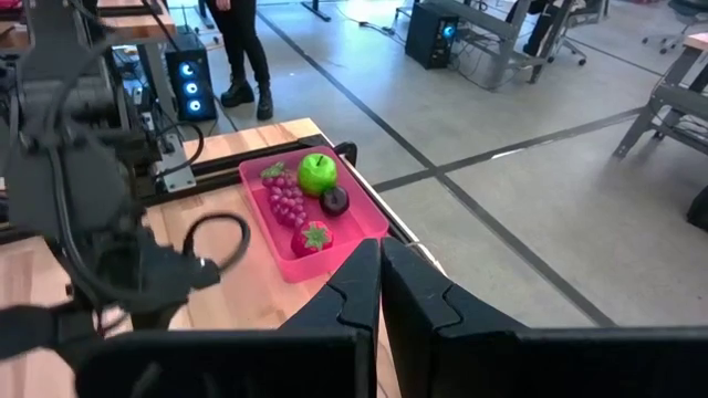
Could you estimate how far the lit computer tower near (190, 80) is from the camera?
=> around 2.25 m
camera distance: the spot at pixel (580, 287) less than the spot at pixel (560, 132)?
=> yes
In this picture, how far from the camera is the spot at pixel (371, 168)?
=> around 2.22 m
